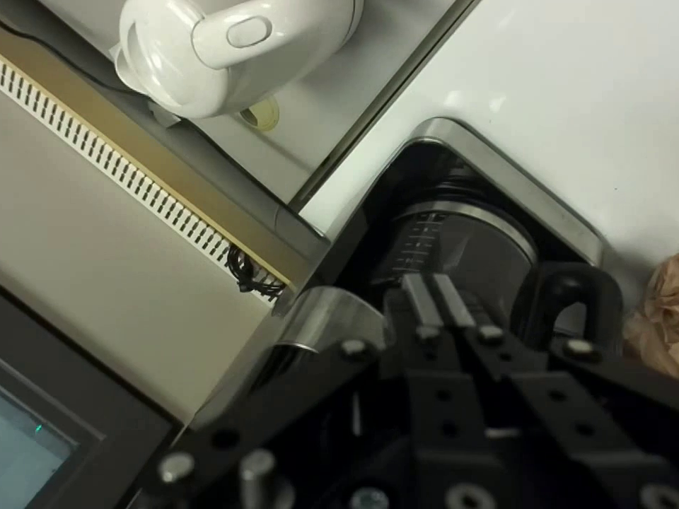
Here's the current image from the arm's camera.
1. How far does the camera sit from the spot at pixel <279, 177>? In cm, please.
The depth is 74.9 cm.
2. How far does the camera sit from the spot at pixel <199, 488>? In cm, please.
The depth is 8.0 cm.
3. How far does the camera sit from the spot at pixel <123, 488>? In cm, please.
The depth is 53.4 cm.
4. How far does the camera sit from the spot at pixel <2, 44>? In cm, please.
The depth is 66.1 cm.
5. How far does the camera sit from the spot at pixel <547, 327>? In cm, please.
The depth is 40.7 cm.
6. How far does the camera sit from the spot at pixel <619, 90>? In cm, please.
The depth is 39.6 cm.
